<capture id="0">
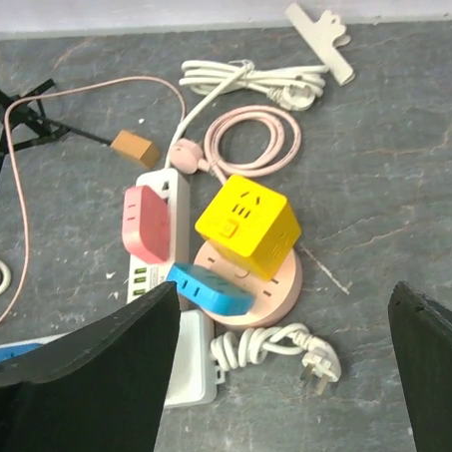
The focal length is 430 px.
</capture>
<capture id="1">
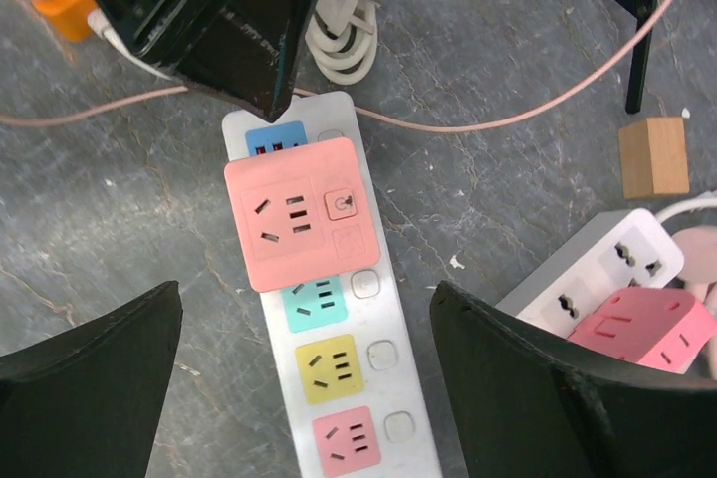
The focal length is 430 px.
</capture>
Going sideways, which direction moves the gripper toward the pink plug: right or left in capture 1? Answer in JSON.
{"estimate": "right"}
